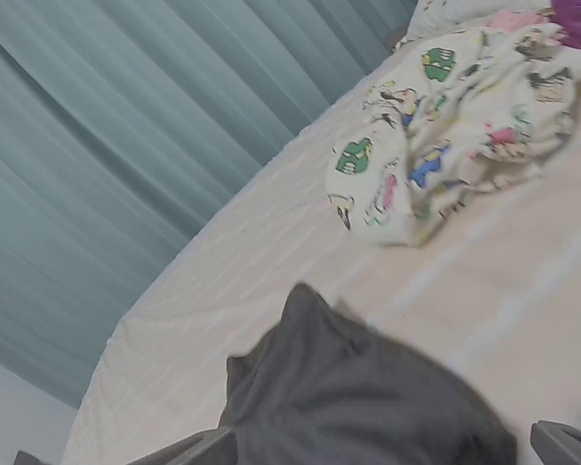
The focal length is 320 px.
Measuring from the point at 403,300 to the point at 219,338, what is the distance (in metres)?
0.29

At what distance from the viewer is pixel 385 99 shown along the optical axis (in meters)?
0.35

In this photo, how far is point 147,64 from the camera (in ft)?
4.24

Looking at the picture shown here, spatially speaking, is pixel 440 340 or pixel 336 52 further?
pixel 336 52

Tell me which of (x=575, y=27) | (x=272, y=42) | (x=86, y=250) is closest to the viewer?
(x=575, y=27)

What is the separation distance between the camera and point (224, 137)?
145.0cm

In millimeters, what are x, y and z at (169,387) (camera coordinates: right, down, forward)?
(-195, 229, 466)

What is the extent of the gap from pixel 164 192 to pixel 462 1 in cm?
137.2

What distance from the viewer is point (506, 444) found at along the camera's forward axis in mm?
103

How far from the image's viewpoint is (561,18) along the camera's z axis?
27.1 cm

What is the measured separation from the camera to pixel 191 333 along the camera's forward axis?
0.54 m

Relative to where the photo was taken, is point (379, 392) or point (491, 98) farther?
point (491, 98)

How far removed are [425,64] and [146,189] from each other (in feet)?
4.68

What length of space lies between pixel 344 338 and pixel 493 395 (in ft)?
0.39

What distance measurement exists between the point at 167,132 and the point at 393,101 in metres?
1.29

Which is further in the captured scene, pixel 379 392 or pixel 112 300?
pixel 112 300

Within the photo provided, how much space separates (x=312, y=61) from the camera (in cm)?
135.0

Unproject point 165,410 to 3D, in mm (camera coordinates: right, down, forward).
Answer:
(-190, 244, 423)

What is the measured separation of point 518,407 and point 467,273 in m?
0.10

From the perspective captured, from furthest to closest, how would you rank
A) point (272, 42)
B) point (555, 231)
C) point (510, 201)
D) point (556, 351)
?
point (272, 42) > point (510, 201) > point (555, 231) > point (556, 351)

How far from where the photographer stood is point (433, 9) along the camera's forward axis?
0.77 metres

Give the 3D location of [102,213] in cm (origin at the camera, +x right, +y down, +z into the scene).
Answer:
(-91.4, -10.6, 153.3)

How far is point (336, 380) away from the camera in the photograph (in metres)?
0.21
